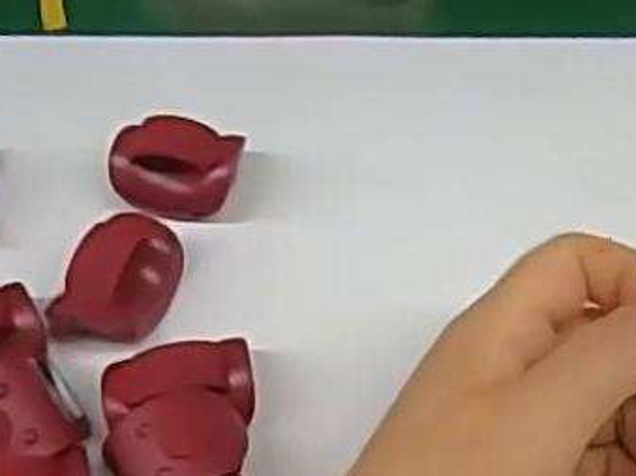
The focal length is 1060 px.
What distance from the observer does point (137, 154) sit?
365 millimetres

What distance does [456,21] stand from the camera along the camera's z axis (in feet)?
5.307

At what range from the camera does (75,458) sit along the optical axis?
31.5 centimetres

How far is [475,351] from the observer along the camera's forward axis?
0.260 meters

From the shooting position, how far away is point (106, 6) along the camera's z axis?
161.7 centimetres

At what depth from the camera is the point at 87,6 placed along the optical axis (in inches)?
63.77

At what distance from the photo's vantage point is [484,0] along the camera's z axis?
159.4cm
